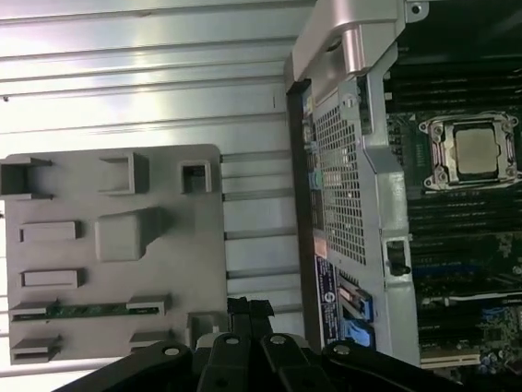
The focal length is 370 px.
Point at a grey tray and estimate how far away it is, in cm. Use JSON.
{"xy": [182, 255], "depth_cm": 36.6}
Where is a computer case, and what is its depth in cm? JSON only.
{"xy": [338, 181], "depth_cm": 27.5}
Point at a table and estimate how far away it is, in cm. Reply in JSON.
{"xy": [117, 52], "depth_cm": 37.9}
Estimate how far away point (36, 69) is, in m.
0.377
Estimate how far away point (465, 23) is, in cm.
26.4
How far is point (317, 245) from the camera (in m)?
0.343
